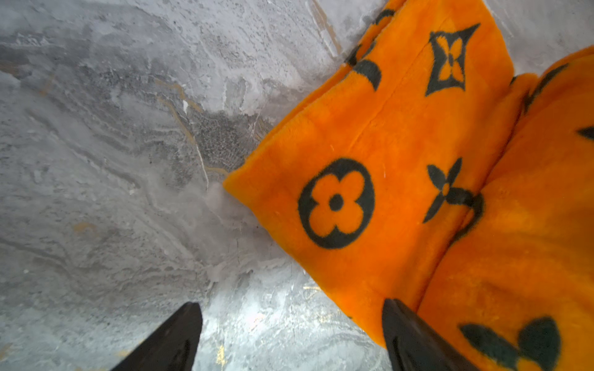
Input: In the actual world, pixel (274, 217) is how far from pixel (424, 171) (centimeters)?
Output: 12.7 centimeters
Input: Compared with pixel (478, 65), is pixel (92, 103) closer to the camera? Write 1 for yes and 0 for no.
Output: 1
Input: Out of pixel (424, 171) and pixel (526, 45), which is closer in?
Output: Pixel (424, 171)
